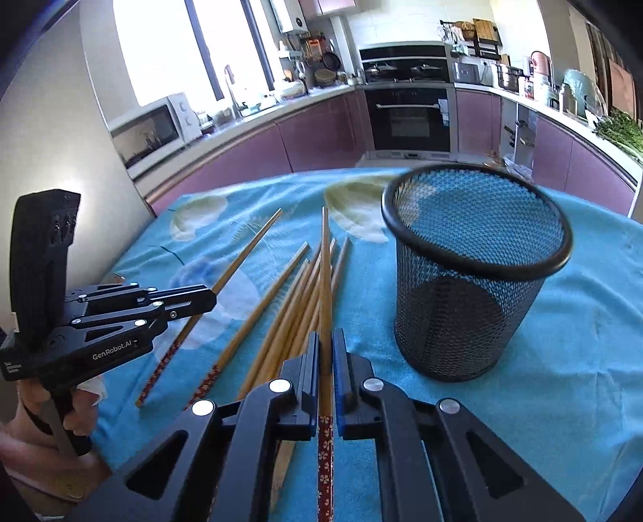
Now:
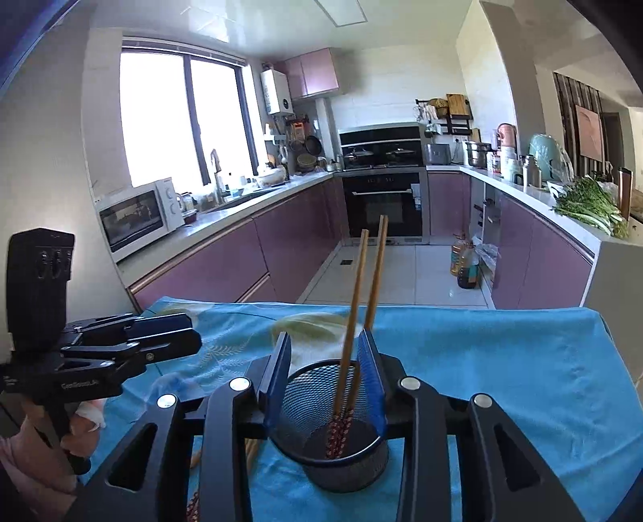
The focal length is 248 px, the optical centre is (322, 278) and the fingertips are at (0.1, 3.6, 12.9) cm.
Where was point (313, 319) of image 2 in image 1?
[373, 179]
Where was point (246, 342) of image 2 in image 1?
[293, 209]
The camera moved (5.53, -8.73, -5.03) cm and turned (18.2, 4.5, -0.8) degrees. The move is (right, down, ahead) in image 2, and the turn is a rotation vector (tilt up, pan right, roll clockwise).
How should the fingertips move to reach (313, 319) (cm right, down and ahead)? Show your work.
In image 1: (373, 179)
Lens distortion: too large to triangulate
Depth by eye ≈ 36.8 cm
Right of the camera = (x - centre x) · depth / focal length = (313 - 322) · 36.8 / 248 = -1.3 cm
Down from the camera = (y - centre y) · depth / focal length = (319 - 278) · 36.8 / 248 = 6.1 cm
Offset = (right, down, depth) - fingertips = (-1.3, 6.1, 36.8) - (0.1, 3.6, 12.9) = (-1.4, 2.5, 23.9) cm
If I closed now, would that point be between the fingertips? no
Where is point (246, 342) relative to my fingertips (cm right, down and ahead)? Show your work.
In image 1: (293, 209)
Lens distortion: too large to triangulate
Depth by eye ≈ 35.5 cm
Right of the camera ≈ -11.5 cm
Down from the camera ≈ 9.7 cm
Offset = (right, down, depth) - fingertips = (-11.5, 9.7, 35.5) - (0.1, 3.6, 12.9) = (-11.6, 6.1, 22.6) cm
If I closed now, would that point be between the fingertips? no
